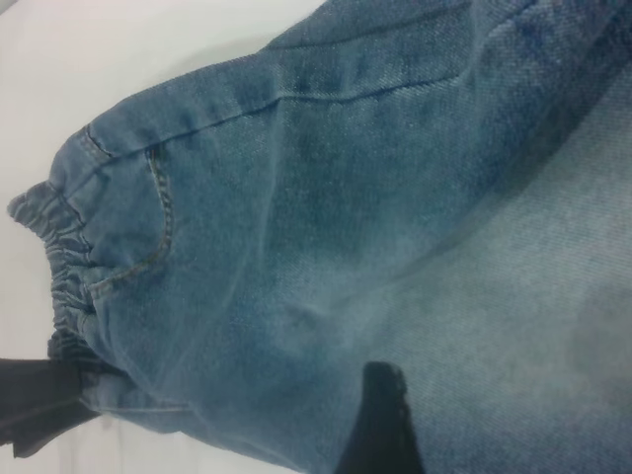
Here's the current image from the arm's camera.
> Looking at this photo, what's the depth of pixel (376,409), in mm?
102 mm from the camera.
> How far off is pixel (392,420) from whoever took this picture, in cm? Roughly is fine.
Somewhere near 10 cm.
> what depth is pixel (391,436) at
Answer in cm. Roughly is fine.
It's roughly 9 cm from the lens.
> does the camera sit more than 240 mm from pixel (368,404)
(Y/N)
N
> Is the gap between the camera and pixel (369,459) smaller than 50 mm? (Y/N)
N
